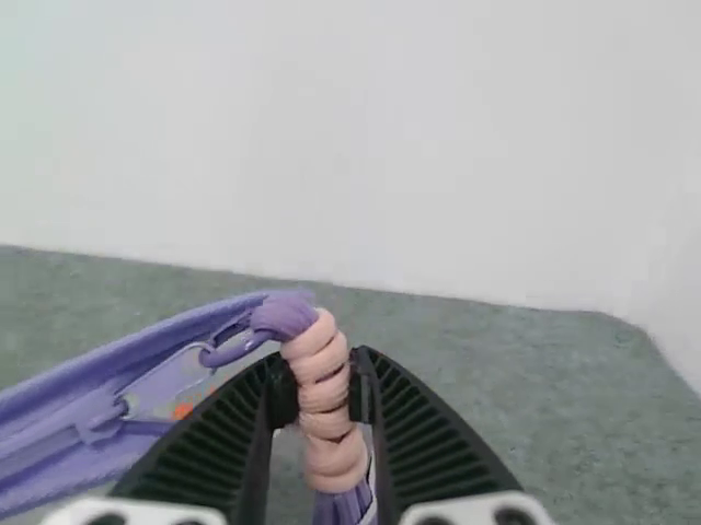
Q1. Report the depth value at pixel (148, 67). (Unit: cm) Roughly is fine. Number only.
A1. 42

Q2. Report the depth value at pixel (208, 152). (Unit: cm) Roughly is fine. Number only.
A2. 47

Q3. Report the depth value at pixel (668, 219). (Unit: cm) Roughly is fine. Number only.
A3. 60

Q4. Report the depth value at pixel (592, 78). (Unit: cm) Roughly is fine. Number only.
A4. 49

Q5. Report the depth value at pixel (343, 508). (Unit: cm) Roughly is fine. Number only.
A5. 13

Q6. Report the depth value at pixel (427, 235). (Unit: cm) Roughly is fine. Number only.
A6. 56

